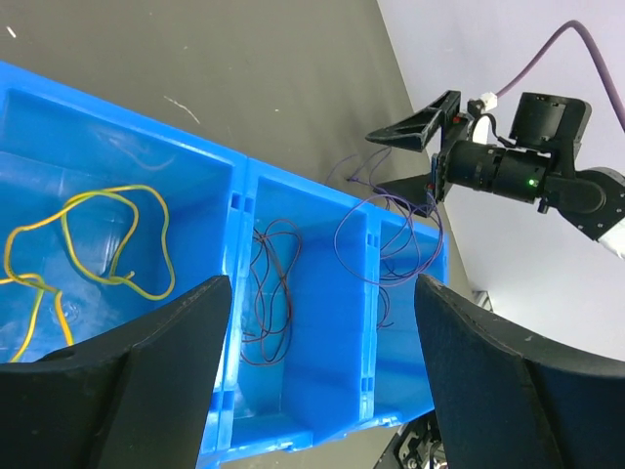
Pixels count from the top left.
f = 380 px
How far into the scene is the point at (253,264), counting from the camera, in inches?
Roughly 15.9 inches.

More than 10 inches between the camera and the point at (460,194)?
Yes

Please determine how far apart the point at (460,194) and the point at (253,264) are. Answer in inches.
Straight line: 18.8 inches.

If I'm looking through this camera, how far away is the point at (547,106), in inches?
15.8 inches, roughly.

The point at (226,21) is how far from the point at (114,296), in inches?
12.4 inches or so.

